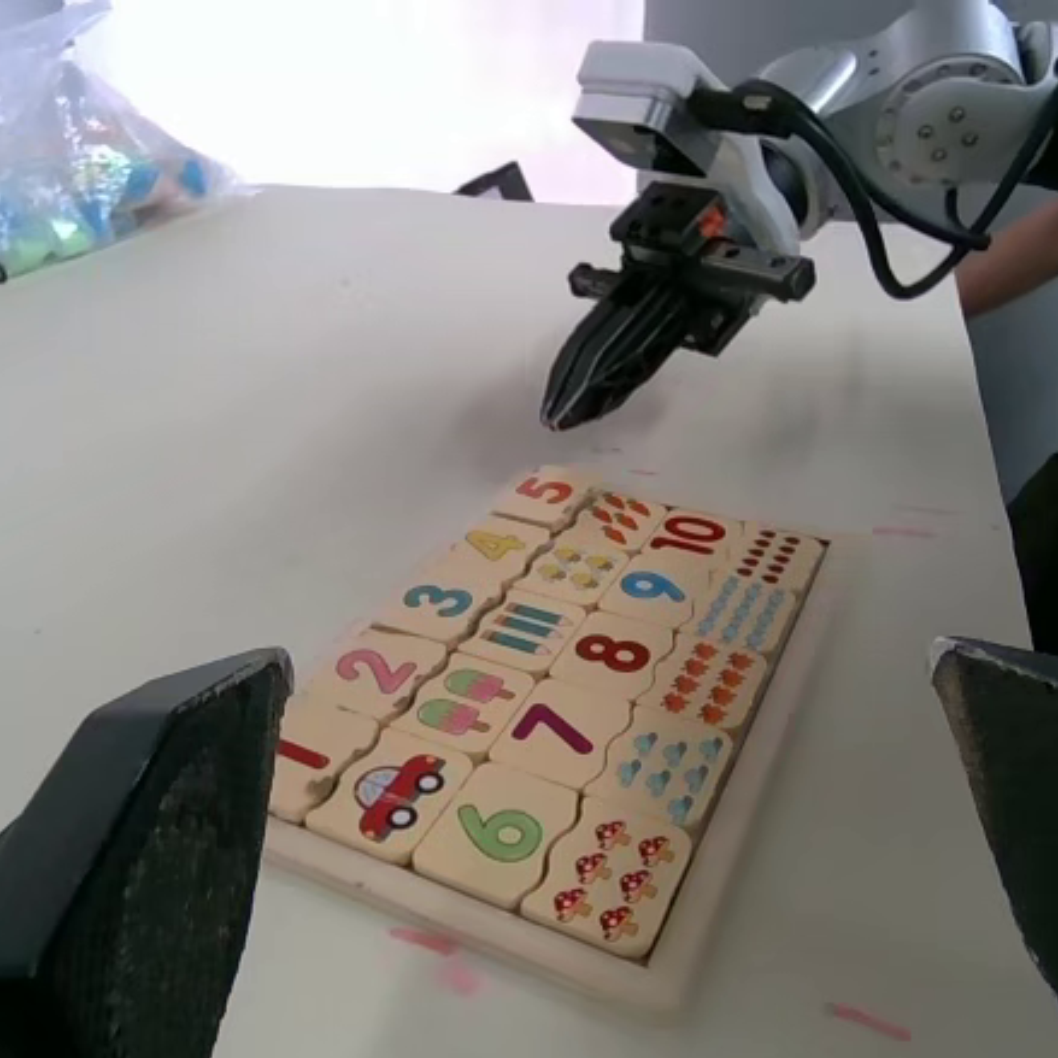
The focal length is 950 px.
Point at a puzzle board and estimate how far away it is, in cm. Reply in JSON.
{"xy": [529, 760], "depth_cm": 23.5}
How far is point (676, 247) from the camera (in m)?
0.35
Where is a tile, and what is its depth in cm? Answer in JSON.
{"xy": [507, 818], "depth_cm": 21.9}
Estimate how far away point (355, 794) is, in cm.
22.5
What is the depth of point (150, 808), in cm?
6.6
